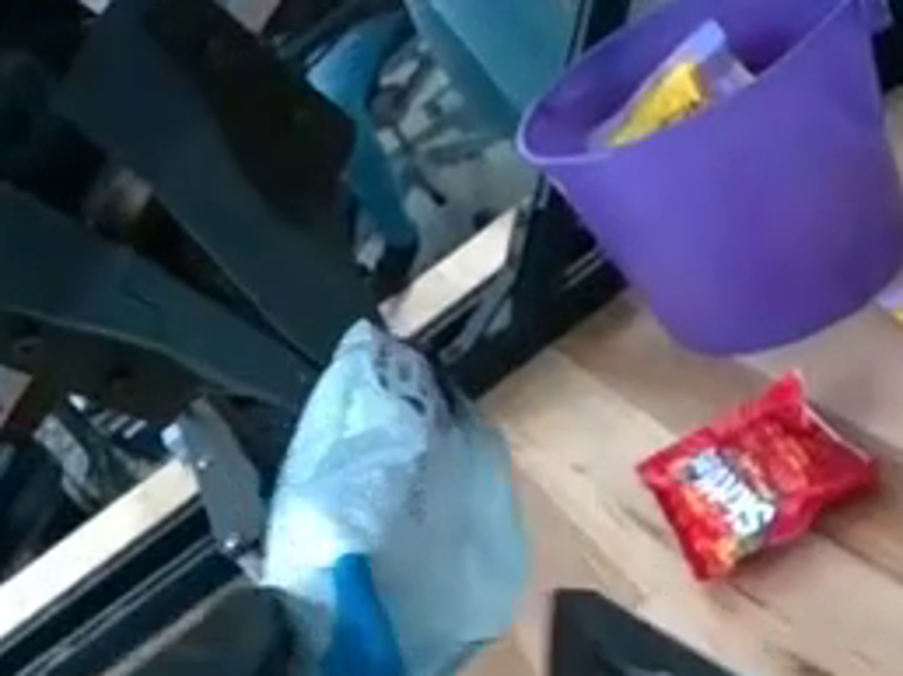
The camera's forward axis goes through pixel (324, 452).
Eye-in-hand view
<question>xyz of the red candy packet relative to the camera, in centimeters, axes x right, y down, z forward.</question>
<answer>(15.7, 0.7, 40.6)</answer>
